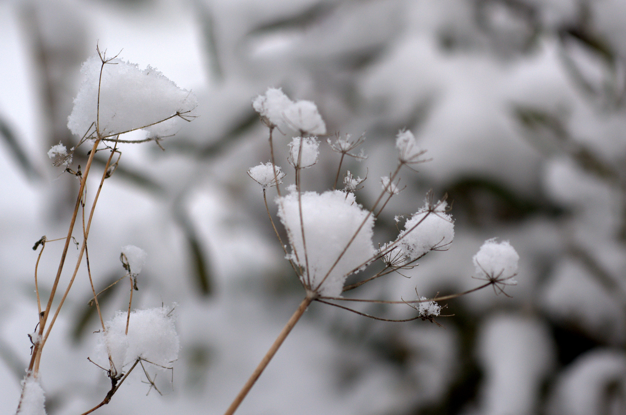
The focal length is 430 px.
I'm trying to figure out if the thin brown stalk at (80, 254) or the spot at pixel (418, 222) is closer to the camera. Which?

thin brown stalk at (80, 254)

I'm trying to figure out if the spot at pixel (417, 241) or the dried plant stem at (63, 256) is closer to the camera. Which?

dried plant stem at (63, 256)

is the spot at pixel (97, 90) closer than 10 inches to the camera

Yes.

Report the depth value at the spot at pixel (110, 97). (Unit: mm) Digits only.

175

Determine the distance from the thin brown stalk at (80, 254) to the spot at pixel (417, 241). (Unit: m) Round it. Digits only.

0.13

